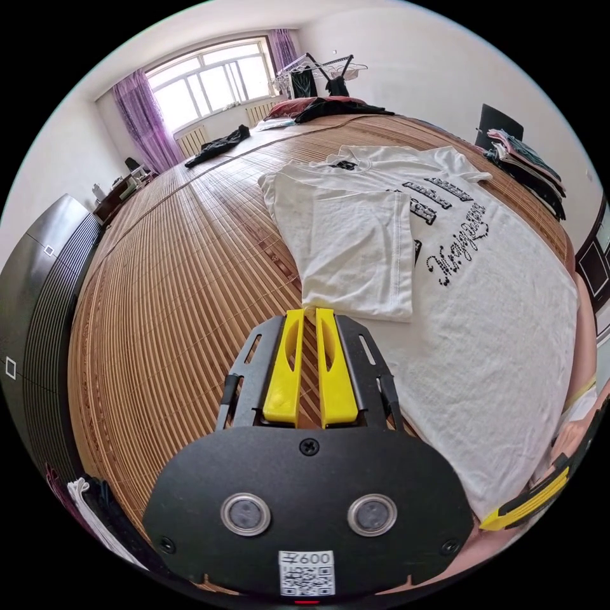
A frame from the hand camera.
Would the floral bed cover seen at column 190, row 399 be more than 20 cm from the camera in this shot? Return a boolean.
The camera can't see the floral bed cover from here.
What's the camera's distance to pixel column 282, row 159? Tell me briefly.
65.9 cm.
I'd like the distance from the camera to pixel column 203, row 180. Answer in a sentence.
The camera is 71.7 cm from pixel column 203, row 180.
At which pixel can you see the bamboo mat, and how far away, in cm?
column 178, row 286, 41.0 cm
